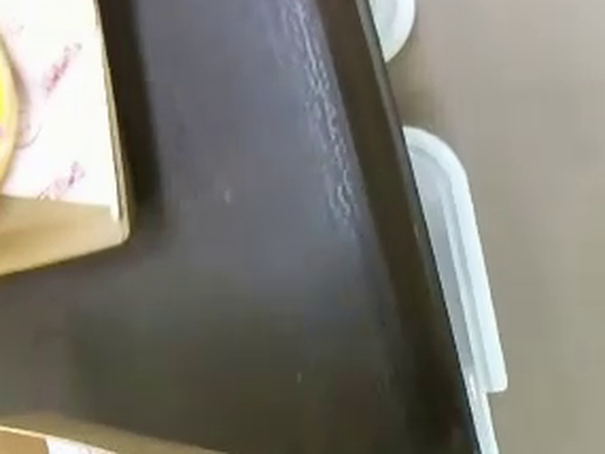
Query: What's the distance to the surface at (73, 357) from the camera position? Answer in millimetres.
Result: about 297 mm
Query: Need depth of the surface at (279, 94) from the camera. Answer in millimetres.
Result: about 267 mm
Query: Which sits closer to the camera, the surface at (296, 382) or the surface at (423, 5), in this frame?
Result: the surface at (296, 382)
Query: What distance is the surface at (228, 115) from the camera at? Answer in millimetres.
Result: about 272 mm
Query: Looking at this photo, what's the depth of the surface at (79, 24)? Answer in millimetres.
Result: about 248 mm
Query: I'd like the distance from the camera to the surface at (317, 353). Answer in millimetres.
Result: about 275 mm
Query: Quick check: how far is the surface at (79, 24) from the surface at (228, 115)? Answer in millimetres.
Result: about 62 mm
